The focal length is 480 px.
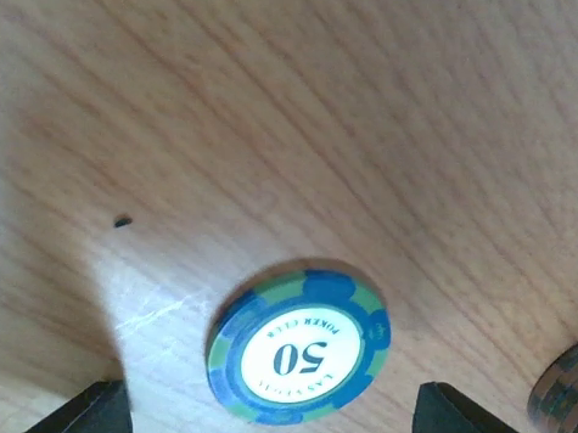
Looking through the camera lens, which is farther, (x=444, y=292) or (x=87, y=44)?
(x=444, y=292)

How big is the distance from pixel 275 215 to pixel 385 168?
0.070 ft

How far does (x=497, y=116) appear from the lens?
0.088m

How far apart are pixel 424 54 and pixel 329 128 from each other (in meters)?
0.019

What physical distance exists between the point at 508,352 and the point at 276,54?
0.092 metres

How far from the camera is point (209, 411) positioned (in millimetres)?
101

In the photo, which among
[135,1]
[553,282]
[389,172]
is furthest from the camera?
[553,282]

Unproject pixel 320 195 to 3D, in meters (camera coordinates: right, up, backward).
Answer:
(0.006, 0.004, -0.085)

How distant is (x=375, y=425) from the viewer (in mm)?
117

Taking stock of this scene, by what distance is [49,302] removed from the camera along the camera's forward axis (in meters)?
0.080

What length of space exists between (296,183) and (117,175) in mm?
30

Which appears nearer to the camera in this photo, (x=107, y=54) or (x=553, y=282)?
(x=107, y=54)

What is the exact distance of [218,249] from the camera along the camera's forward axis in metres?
0.085

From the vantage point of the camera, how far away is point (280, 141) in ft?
0.259

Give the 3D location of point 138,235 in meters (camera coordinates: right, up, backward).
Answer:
(-0.025, -0.003, -0.079)

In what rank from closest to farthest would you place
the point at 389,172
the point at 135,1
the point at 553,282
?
the point at 135,1 → the point at 389,172 → the point at 553,282

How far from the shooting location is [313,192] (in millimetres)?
85

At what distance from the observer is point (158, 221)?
3.12 inches

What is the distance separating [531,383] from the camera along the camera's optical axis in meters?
0.126

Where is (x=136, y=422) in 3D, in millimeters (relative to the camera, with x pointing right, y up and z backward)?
(-32, -44, -97)

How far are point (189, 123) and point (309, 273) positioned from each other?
0.036 meters

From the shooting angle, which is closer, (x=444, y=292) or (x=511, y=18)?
(x=511, y=18)

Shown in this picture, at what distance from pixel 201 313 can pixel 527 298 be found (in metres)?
0.075
